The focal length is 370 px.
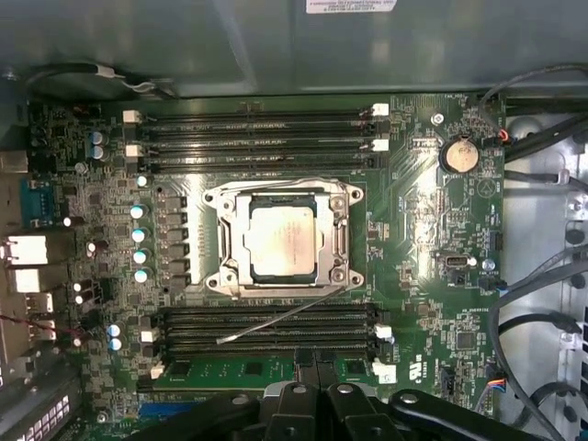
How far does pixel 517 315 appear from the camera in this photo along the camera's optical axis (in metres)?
0.253

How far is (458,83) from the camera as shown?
21.7 centimetres

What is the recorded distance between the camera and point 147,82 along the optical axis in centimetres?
20.5

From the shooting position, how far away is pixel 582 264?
0.178 metres

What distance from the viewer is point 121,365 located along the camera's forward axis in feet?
0.808

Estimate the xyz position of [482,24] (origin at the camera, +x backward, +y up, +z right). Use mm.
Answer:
(-137, 76, 73)

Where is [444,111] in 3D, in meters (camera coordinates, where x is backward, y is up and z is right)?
(-0.229, 0.072, 0.096)

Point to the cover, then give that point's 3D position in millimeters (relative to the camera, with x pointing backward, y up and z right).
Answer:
(280, 242), at (-230, -11, -7)

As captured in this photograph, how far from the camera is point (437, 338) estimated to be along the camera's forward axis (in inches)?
9.61

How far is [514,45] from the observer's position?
0.160 meters

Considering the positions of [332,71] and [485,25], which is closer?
[485,25]

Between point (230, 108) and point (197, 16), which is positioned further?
point (230, 108)

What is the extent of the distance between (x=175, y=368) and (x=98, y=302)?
6.6 centimetres

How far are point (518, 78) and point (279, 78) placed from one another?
0.128 metres

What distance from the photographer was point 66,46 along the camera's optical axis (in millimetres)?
156

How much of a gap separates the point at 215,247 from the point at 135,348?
0.089 meters

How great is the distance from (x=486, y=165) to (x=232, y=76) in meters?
0.167

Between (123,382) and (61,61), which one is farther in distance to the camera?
(123,382)
